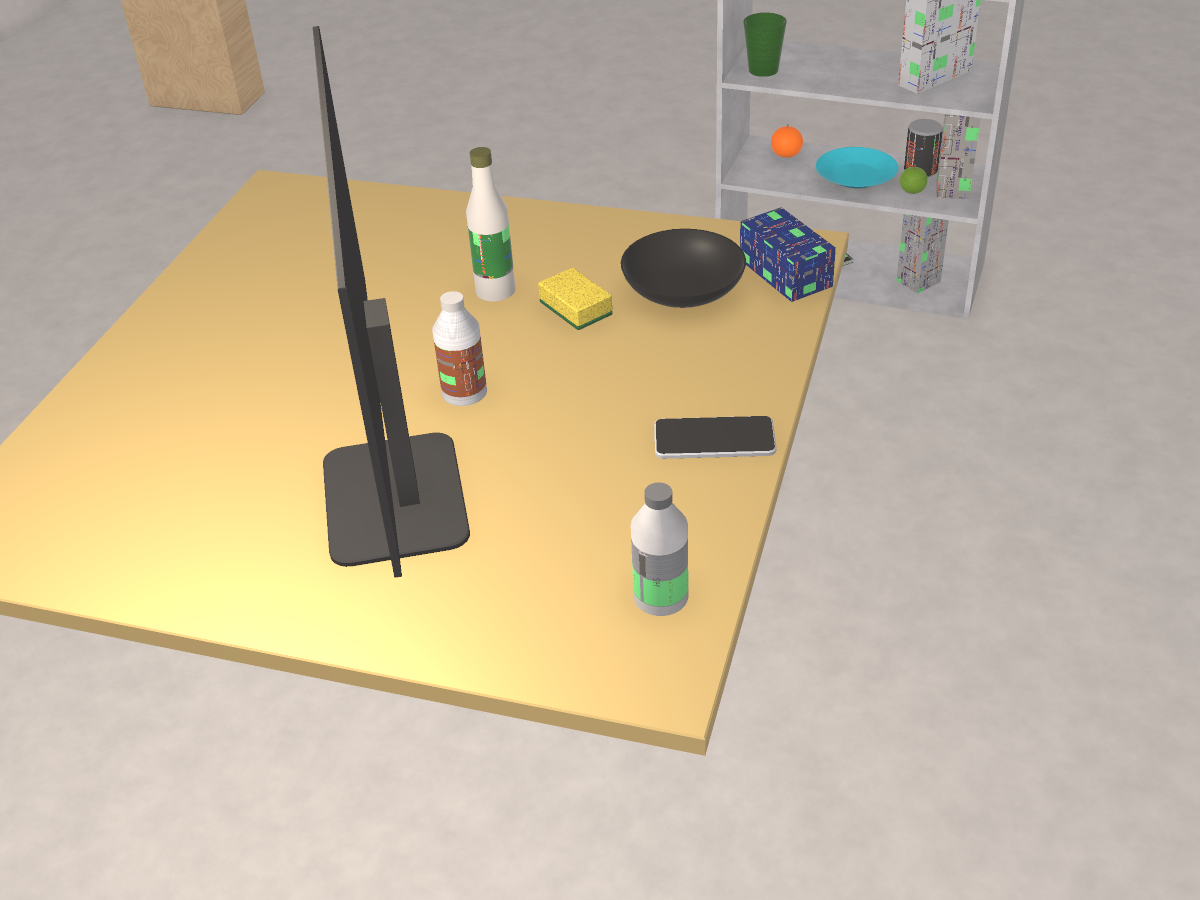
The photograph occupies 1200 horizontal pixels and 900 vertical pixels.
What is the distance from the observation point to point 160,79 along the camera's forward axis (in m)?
4.070

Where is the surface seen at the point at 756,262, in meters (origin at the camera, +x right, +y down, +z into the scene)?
(0.235, -0.281, 2.105)

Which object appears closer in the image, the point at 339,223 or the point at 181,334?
the point at 339,223

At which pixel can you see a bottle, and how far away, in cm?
(489, 232), 201.7 cm

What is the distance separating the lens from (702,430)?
1827 mm

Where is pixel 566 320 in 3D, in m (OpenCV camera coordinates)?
(-0.049, -0.188, 2.040)

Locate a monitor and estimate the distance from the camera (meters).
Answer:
(349,467), 1.799 meters

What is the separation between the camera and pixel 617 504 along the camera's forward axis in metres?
1.737

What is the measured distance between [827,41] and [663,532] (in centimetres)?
312.7

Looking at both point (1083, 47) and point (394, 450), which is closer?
point (394, 450)

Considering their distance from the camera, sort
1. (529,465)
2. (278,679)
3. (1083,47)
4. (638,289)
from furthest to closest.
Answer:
(1083,47)
(278,679)
(638,289)
(529,465)

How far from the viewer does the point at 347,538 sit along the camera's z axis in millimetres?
1698

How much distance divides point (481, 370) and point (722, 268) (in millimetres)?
438

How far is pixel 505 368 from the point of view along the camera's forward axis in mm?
1964

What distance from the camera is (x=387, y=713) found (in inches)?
92.45

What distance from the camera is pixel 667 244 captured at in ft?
7.006

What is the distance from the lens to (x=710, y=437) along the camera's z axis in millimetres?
1815

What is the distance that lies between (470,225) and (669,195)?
1664 mm

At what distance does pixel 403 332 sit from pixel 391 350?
1.509 ft
